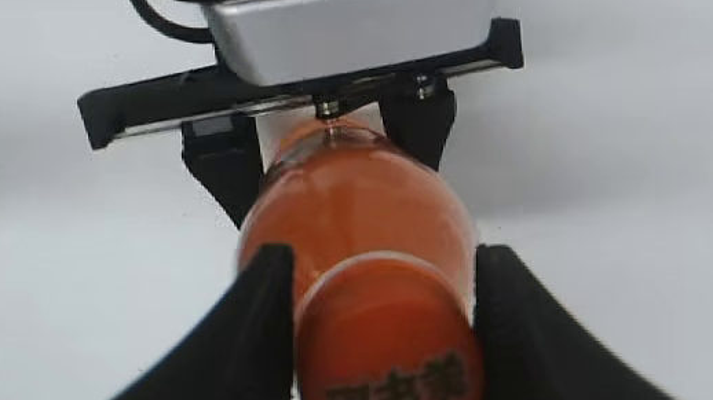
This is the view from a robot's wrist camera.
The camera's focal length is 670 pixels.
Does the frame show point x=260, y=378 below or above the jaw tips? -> below
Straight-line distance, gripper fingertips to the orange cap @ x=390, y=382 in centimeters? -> 2.0 cm
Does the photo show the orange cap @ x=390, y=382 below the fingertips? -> yes
